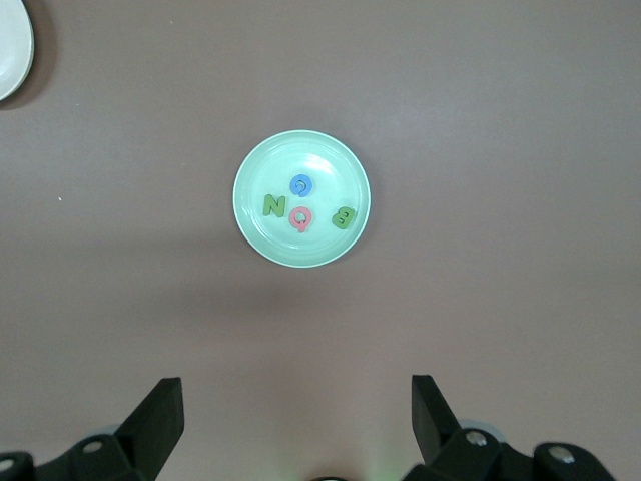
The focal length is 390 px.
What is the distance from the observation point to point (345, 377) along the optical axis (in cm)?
63.3

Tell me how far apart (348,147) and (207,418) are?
50.0 cm

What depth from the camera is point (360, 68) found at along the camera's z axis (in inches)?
21.64

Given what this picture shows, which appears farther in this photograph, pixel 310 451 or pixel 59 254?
pixel 310 451

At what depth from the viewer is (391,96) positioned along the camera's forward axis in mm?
555

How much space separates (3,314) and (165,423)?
0.683 m

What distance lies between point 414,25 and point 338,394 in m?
0.573

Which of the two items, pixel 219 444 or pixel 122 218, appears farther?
pixel 219 444

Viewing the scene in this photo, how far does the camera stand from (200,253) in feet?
1.974

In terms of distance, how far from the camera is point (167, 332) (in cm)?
62.6

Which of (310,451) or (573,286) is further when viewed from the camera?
(310,451)

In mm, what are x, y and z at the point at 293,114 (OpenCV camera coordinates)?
(-42, -185, 563)

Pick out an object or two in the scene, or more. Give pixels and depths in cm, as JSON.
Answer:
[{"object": "green plate", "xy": [300, 253], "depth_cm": 58.5}]

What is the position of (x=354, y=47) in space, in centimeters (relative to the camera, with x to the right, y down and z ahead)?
(4.4, -27.5, 54.5)

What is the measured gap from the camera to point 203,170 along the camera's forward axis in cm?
58.0

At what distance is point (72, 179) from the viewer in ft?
1.923

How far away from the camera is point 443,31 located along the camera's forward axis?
53.9 cm

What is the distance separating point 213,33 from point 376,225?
0.362 metres
